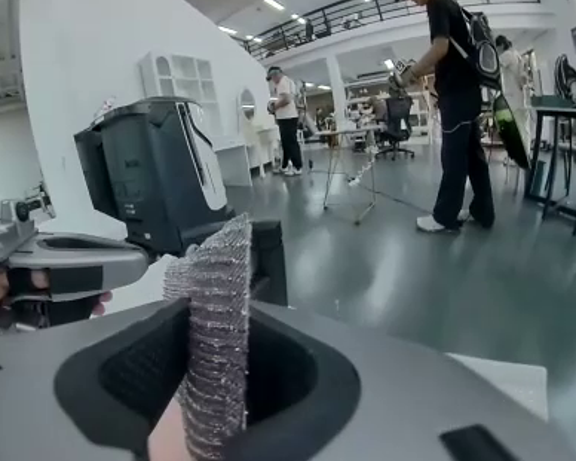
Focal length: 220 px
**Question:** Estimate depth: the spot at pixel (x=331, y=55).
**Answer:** 4.43 m

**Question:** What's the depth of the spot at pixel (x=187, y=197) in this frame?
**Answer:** 1.22 m

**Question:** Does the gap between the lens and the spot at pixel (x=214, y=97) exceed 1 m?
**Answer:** yes

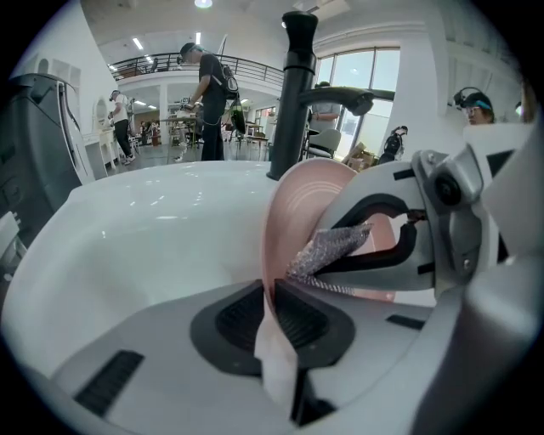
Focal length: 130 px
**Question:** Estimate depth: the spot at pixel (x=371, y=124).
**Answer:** 2.57 m

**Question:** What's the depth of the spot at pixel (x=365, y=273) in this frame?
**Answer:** 0.08 m

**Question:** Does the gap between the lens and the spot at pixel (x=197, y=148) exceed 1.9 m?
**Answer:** yes

